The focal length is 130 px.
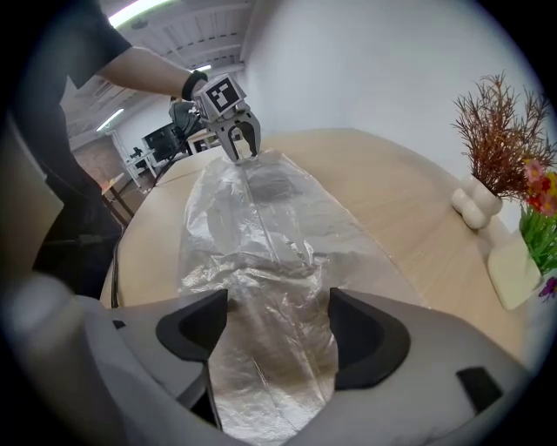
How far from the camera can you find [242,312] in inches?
3.82

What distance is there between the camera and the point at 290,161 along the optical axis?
0.977 feet

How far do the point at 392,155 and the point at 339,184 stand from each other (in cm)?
32.8

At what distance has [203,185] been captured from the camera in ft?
0.861

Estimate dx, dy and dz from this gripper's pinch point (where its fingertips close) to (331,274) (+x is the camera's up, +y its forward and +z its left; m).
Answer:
(0.005, 0.008, -0.055)

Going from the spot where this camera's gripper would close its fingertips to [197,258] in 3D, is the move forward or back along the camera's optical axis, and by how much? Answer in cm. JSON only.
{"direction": "forward", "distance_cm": 3.2}

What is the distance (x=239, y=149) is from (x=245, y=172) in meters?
0.236

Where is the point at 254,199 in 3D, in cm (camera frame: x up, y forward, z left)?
(4.0, 20.5, 4.0)

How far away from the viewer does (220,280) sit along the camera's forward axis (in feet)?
0.385

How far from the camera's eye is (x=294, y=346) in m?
0.078

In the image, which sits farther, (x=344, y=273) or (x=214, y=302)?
(x=344, y=273)

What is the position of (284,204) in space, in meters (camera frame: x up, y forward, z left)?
(0.029, 0.189, -0.007)

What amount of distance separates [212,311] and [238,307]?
0.133ft

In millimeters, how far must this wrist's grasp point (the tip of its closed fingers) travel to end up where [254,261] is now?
33

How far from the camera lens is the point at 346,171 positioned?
249 millimetres

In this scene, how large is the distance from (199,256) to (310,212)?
0.149 meters

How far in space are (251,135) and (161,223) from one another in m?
0.287

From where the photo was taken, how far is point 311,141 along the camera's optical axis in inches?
16.62

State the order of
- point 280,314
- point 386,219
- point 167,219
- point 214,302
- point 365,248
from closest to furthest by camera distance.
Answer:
point 214,302 → point 280,314 → point 365,248 → point 386,219 → point 167,219

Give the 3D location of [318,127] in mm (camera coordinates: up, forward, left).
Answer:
(918, 1063, -366)

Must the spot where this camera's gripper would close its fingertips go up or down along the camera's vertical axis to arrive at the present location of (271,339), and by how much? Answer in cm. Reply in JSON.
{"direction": "down", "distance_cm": 3.5}

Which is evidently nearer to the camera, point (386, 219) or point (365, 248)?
point (365, 248)

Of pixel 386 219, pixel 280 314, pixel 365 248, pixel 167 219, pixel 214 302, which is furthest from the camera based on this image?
pixel 167 219

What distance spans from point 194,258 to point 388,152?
23.15 inches

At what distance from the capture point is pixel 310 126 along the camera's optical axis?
1.167 meters

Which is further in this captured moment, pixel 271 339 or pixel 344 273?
pixel 344 273

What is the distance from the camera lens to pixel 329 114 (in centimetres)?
85.0
